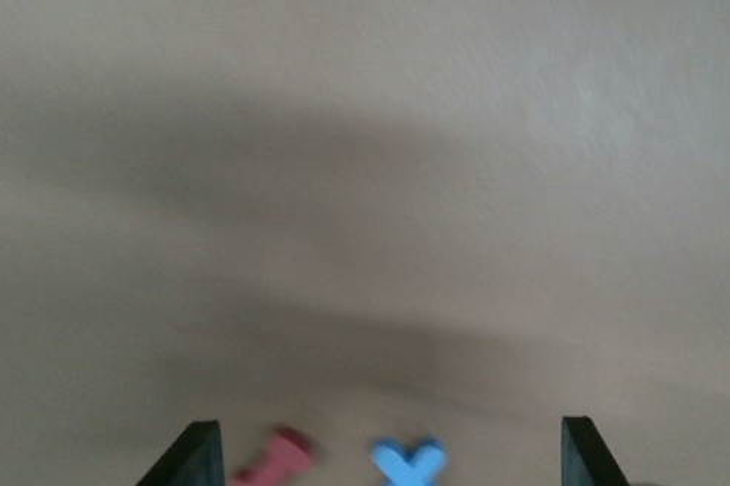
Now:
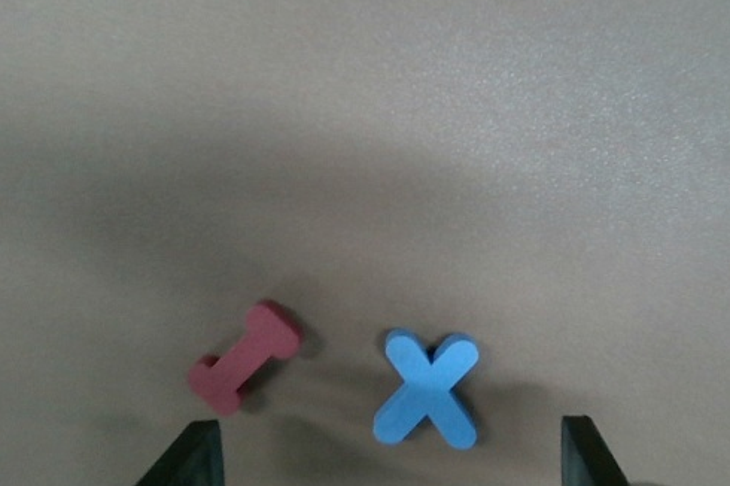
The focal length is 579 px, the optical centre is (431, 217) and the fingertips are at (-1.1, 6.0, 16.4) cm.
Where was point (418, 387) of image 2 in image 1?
[402, 484]
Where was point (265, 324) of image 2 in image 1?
[283, 450]
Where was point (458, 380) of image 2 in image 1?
[432, 478]
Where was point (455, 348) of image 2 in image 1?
[428, 455]
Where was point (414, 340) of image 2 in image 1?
[396, 450]
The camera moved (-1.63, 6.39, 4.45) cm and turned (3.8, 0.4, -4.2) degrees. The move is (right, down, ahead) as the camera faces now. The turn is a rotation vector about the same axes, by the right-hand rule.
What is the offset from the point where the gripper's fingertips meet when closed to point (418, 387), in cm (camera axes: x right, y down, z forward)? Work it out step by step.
In image 1: (402, 484)
Lens distortion: small
Corrected for the turn = (402, 484) rotated by (-3.8, -0.4, 4.2) degrees = (375, 529)
Disparity in y = 529 - 387 = 142 px
Pixels from centre = 529 - 217 = 312 px
Depth = (focal length · move down - pixels from centre · move ahead) / disparity = (579 · 6.39 - 312 · 4.45) / 142 = (3699.81 - 1388.4) / 142 = 2311.41 / 142 = 16.3 cm
Right of the camera = (x - centre x) · depth / focal length = (418 - 431) · 16.3 / 579 = -0.4 cm
Down from the camera = (y - centre y) · depth / focal length = (387 - 217) · 16.3 / 579 = 4.8 cm
Offset = (right, down, depth) - fingertips = (-0.4, 4.8, 16.3) - (-1.1, 6.0, 16.4) = (0.7, -1.2, -0.1) cm
If I closed now, would that point be between the fingertips? maybe
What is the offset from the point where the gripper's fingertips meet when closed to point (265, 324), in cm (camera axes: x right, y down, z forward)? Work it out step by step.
In image 1: (283, 450)
Lens distortion: small
Corrected for the turn = (283, 450) rotated by (-3.8, -0.4, 4.2) degrees = (256, 484)
Disparity in y = 484 - 324 = 160 px
Pixels from centre = 484 - 217 = 267 px
Depth = (focal length · move down - pixels from centre · move ahead) / disparity = (579 · 6.39 - 267 · 4.45) / 160 = (3699.81 - 1188.15) / 160 = 2511.66 / 160 = 15.7 cm
Right of the camera = (x - centre x) · depth / focal length = (265 - 431) · 15.7 / 579 = -4.5 cm
Down from the camera = (y - centre y) · depth / focal length = (324 - 217) · 15.7 / 579 = 2.9 cm
Offset = (right, down, depth) - fingertips = (-4.5, 2.9, 15.7) - (-1.1, 6.0, 16.4) = (-3.4, -3.1, -0.7) cm
If I closed now, would that point be between the fingertips? no
